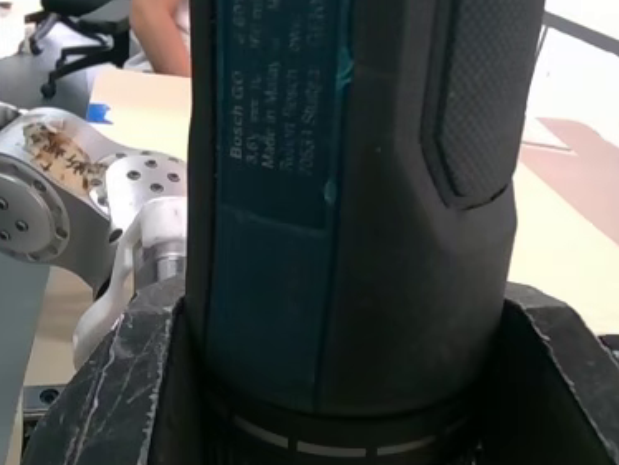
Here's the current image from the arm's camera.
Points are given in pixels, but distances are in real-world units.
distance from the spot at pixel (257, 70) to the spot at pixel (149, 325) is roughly 0.03 m
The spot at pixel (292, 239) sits 0.06 m from the camera.
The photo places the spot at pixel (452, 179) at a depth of 0.06 m.
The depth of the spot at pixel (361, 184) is 0.06 m.
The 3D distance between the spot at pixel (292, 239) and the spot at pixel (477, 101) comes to 0.02 m.
